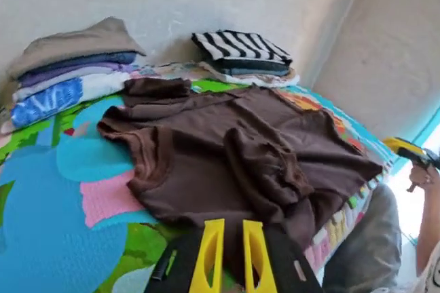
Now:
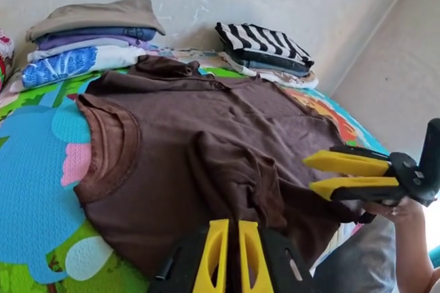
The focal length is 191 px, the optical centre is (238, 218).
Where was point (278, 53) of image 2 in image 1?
[257, 57]
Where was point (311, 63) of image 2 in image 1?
[290, 61]
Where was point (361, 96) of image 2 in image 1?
[342, 84]
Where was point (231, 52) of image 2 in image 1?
[211, 62]
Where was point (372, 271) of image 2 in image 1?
[378, 256]
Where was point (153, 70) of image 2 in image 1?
[147, 93]
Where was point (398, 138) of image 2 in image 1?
[385, 120]
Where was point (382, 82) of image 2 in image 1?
[361, 67]
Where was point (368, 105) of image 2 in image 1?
[350, 91]
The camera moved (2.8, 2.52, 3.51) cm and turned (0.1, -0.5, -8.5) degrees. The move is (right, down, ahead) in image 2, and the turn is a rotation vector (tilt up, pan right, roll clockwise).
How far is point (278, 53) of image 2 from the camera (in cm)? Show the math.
Same point in image 1: (257, 57)
Lens distortion: too large to triangulate
Depth by eye: about 62.1 cm
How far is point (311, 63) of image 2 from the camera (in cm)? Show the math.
Same point in image 1: (290, 61)
Lens distortion: too large to triangulate
Depth by eye: about 68.7 cm
